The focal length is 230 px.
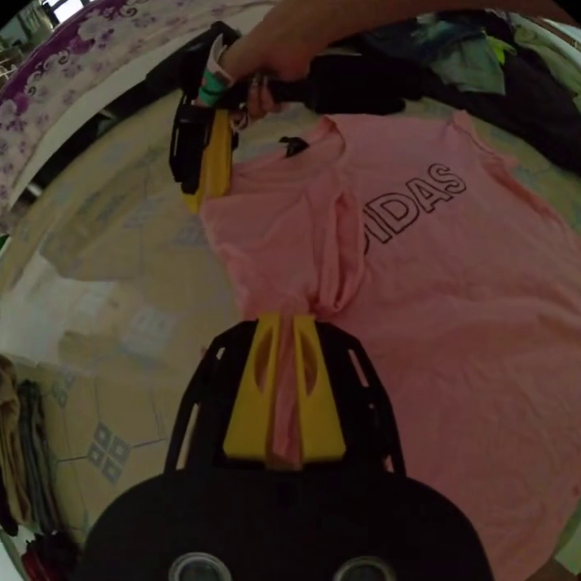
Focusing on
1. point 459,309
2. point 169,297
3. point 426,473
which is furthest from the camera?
point 169,297

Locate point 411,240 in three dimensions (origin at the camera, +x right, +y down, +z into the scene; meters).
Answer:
(0.142, -0.062, 0.250)

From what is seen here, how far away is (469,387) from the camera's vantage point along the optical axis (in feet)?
0.579

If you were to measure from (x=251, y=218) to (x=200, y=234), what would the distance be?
0.092 metres

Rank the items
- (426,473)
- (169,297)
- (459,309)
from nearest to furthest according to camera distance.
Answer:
(426,473), (459,309), (169,297)

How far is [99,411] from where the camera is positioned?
239 millimetres

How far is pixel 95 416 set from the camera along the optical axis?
236 mm

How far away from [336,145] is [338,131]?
0.160 ft

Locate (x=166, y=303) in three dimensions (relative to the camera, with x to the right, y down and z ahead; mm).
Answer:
(-171, 15, 291)

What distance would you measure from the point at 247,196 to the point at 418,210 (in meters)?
0.238

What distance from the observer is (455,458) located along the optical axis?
5.90 inches

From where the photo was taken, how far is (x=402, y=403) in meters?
0.184

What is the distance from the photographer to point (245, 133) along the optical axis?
0.460 meters

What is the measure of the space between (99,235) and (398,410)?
25.33 inches

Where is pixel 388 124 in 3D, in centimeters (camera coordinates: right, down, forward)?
(19.4, -34.1, 37.6)

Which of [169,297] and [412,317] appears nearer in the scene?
[412,317]

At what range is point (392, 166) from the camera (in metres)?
0.315

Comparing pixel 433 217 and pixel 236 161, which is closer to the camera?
pixel 433 217

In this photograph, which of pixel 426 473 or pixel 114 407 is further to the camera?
pixel 114 407

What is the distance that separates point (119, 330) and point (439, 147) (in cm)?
63.1

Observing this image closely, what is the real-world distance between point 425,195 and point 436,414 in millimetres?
278

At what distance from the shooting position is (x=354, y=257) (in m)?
0.249

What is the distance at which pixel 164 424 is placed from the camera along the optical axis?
218 mm
